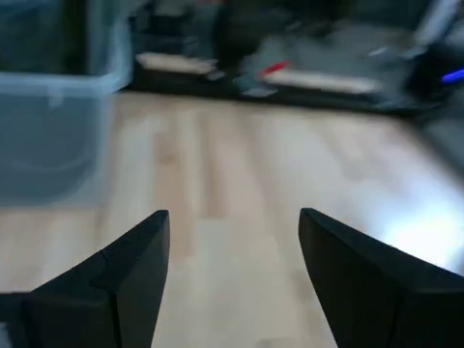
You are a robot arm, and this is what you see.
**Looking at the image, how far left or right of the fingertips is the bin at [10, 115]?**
Left 16.7 cm

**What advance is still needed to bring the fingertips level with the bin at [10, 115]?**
14.8 cm

